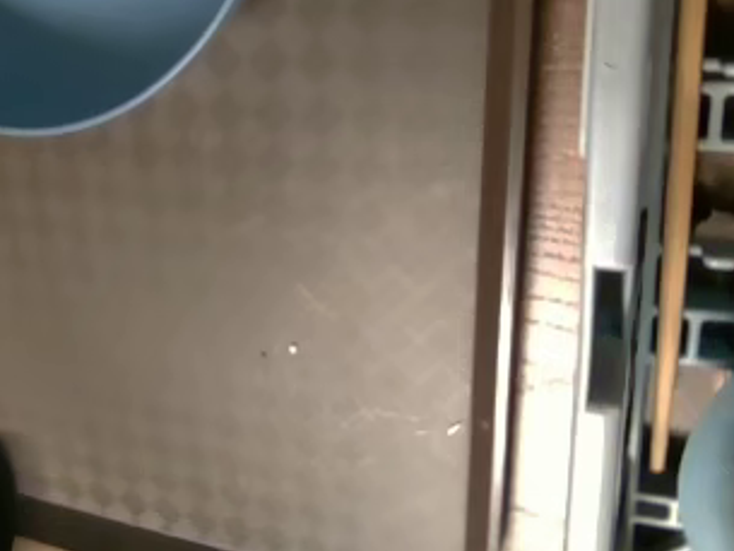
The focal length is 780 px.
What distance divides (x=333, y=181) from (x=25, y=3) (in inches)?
5.08

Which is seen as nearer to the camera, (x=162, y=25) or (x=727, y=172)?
(x=727, y=172)

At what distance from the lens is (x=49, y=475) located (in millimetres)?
378

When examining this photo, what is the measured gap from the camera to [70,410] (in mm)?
356

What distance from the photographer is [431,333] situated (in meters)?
0.278

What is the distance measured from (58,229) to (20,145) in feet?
0.121

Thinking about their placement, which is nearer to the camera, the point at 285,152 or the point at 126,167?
the point at 285,152

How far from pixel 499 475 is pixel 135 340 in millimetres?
155

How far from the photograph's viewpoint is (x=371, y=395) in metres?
0.298

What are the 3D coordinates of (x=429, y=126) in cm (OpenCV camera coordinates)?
(2.0, -4.8, 25.0)

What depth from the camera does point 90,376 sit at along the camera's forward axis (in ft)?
1.127

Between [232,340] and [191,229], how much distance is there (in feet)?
0.154

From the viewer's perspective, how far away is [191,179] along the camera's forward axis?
0.942 ft

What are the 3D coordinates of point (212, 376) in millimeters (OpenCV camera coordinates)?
(-62, 40, 320)

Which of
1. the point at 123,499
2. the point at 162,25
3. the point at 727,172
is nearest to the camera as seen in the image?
the point at 727,172

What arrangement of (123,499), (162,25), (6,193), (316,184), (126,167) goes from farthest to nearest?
(123,499), (6,193), (126,167), (316,184), (162,25)

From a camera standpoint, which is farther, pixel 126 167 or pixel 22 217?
pixel 22 217

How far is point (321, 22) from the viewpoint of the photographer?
0.248m

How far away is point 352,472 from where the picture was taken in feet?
1.033

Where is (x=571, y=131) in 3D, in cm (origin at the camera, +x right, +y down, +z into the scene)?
(6.2, -4.4, 23.4)

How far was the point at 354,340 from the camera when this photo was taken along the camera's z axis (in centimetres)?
29.1

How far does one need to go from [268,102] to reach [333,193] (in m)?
0.039
